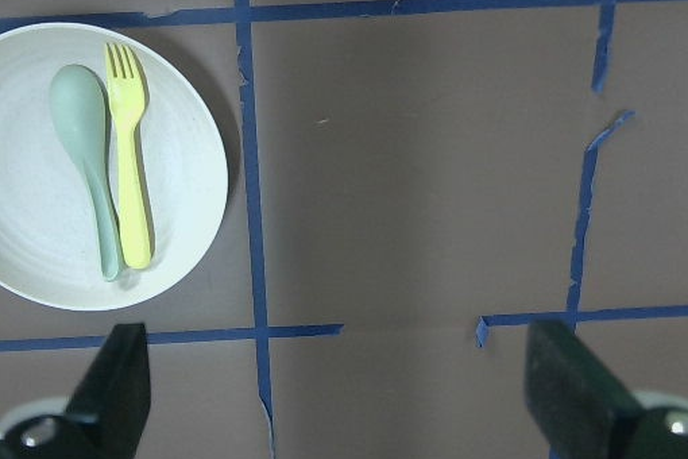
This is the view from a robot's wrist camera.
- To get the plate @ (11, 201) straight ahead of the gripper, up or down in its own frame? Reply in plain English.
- To aim directly at the plate @ (11, 201), the end effector must shift, in its own frame, down.
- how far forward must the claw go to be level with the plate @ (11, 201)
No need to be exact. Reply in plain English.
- The axial distance from the jaws to the plate @ (11, 201) is 28 centimetres.
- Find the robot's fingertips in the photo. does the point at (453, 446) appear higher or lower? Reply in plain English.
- The point at (453, 446) is lower in the photo.
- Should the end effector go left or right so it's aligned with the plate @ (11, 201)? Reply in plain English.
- With the gripper as reference, the plate @ (11, 201) sits to the left.
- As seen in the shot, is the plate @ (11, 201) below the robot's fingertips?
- No.
